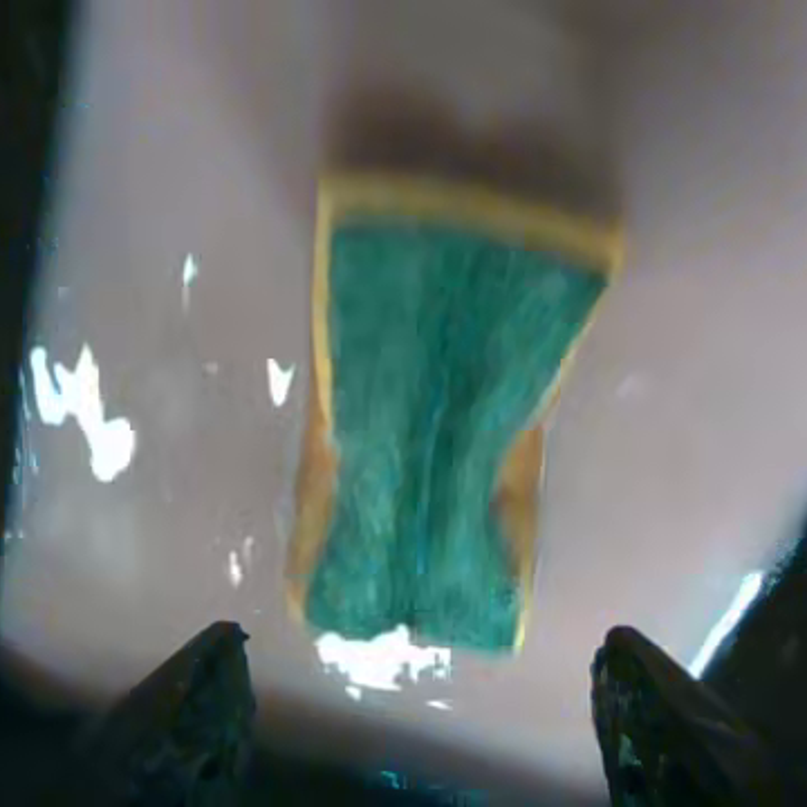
What is the distance between the camera and the sponge at (458, 272)?
A. 4 inches B. 2 inches C. 1 inch D. 3 inches
A. 4 inches

